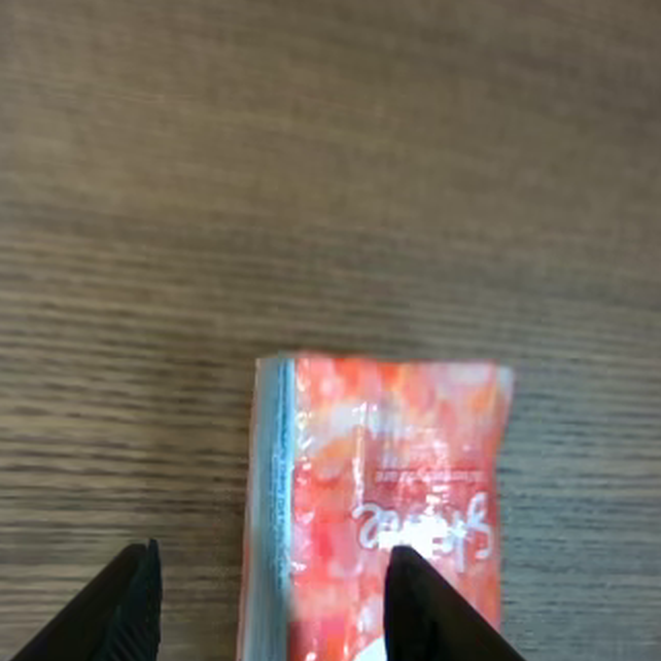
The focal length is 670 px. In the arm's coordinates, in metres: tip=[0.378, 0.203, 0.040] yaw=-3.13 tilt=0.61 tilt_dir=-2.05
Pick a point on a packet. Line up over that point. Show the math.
Packet: pixel (375, 433)
Going straight down, the gripper lands at: (195, 515)
Error right in the image ≈ 0.026 m
Error up in the image ≈ 0.019 m
Image right, in the arm's axes = (cos(yaw), sin(yaw)) = (cos(-3.13), sin(-3.13)) = (-1.000, -0.012)
Image up, in the arm's axes = (-sin(yaw), cos(yaw)) = (0.012, -1.000)
Move = error right · image right + error up · image up = 0.026 · (-1.000, -0.012) + 0.019 · (0.012, -1.000) = (-0.026, -0.019) m
Goal = tip + move = (0.378, 0.203) + (-0.026, -0.019) = (0.352, 0.184) m
Length of the move = √((-0.026)² + (-0.019)²) = 0.032 m
Already lined up (within 0.02 m)? 0.032 ≥ 0.02, so no
